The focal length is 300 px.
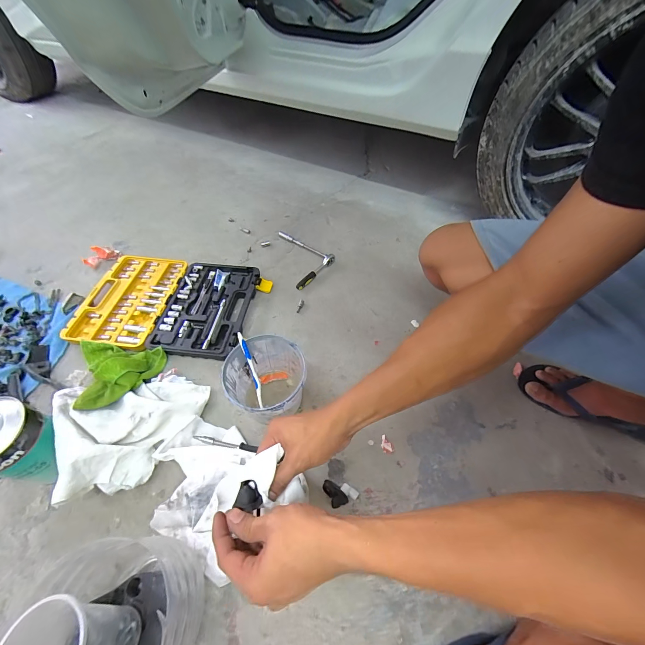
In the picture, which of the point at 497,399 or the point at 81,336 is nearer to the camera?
the point at 497,399

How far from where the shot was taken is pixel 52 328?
0.693m

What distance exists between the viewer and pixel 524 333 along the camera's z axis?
0.322 m

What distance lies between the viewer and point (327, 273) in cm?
79.9

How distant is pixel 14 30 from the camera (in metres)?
1.231

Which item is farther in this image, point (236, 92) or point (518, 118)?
point (236, 92)

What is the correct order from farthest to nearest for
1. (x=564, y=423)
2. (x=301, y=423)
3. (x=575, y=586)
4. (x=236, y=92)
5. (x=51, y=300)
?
(x=236, y=92) → (x=51, y=300) → (x=564, y=423) → (x=301, y=423) → (x=575, y=586)

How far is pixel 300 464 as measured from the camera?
33.2cm

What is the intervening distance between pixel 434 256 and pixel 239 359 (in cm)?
39.7

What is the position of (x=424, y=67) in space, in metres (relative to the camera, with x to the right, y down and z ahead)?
(0.231, -0.577, 0.669)

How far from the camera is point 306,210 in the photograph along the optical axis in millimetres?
1001

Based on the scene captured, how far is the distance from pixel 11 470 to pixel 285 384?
16.87 inches

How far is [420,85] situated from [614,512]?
2.774 ft

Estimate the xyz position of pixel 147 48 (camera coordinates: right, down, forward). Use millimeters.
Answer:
(-276, -432, 466)

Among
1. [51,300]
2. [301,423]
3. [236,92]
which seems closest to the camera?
[301,423]

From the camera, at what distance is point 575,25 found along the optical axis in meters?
0.536

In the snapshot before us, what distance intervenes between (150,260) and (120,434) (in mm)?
489

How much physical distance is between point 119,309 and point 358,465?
2.126 ft

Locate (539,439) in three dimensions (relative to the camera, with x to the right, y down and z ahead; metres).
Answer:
(0.404, 0.218, 0.550)

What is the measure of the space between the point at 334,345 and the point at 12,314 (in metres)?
0.789

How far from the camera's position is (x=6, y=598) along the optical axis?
1.405 ft

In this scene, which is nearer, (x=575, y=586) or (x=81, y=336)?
(x=575, y=586)

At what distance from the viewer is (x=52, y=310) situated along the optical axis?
735mm
